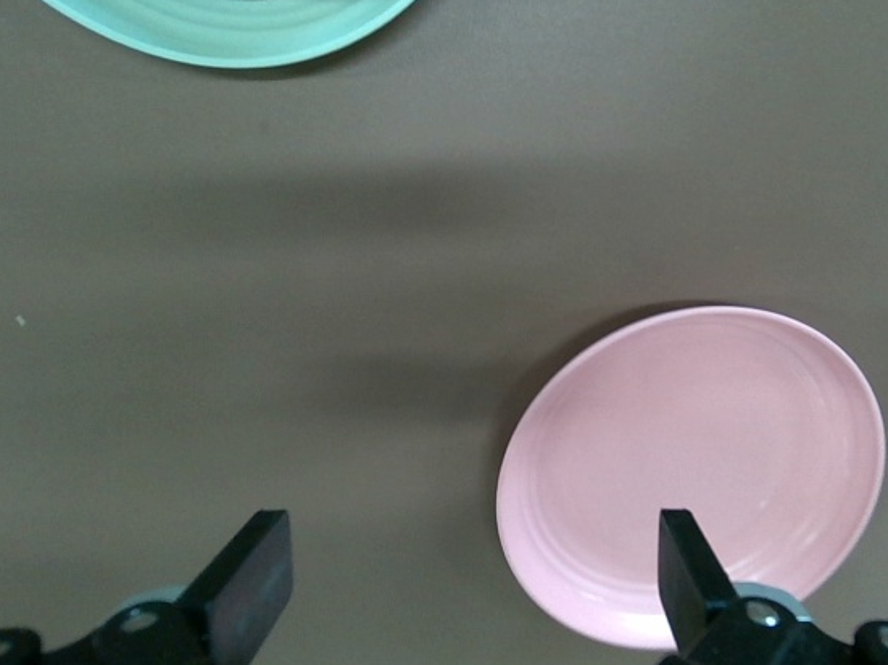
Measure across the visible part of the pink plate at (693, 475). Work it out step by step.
Real size ~ 19.7 cm
Edges: (501, 543), (876, 400)
Size in the image = sqrt((876 - 501)**2 + (543 - 400)**2) = 401 px
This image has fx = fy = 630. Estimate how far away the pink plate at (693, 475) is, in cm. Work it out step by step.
Depth = focal length * real size / size in the image = 630 * 19.7 / 401 = 31.0 cm
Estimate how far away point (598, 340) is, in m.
0.285
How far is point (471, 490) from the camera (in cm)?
32.1
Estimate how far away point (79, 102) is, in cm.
24.6
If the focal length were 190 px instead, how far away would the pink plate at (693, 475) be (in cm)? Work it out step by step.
Depth = focal length * real size / size in the image = 190 * 19.7 / 401 = 9.3 cm
